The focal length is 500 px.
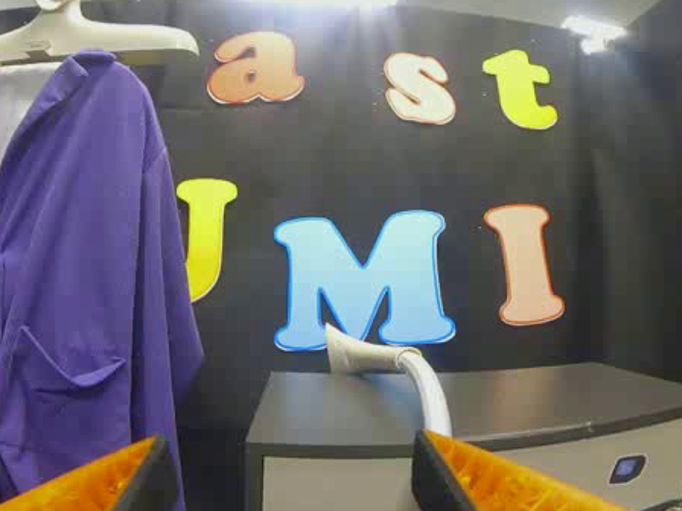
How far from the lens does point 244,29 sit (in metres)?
1.123

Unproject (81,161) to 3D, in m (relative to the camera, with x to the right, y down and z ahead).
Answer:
(-0.254, -0.104, 0.435)

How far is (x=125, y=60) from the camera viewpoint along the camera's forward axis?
1.665 feet

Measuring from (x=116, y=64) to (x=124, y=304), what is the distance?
30.4 cm

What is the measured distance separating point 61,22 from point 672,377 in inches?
48.47

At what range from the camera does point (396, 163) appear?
41.30 inches

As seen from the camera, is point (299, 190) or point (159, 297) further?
point (299, 190)

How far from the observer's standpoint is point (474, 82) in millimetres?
1106

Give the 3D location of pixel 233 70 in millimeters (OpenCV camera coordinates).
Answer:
(-250, -507, 1097)

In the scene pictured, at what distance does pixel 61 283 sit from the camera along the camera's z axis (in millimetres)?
414

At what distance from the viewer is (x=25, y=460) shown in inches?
14.20

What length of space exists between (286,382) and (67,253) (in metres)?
0.343

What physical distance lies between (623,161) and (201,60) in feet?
3.439

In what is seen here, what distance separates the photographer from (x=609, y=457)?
0.416 metres

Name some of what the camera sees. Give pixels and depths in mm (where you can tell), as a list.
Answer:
- purple jacket (31, 286): 396 mm
- pale hanger (66, 31)
- cabinet (559, 446): 415 mm

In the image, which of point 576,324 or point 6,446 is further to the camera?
point 576,324

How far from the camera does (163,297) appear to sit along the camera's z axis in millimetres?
459
